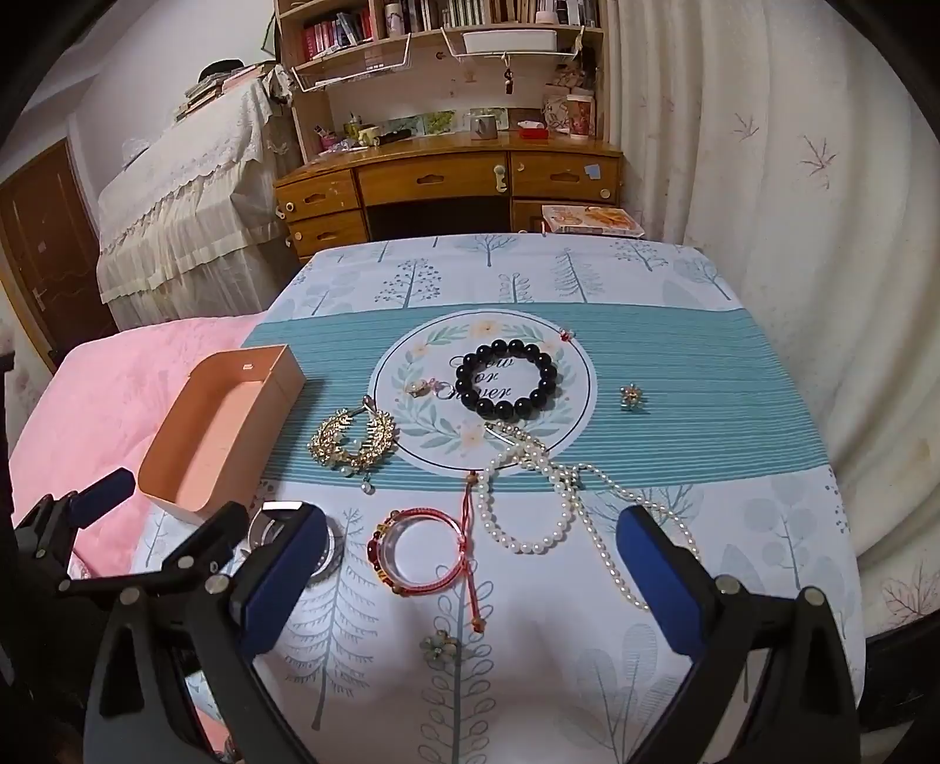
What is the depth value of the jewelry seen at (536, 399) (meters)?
approx. 0.288 meters

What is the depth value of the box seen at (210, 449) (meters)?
approx. 0.294 meters

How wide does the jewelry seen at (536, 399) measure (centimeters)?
approx. 8.7 centimeters

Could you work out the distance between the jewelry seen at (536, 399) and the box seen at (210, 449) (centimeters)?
approx. 32.2 centimeters

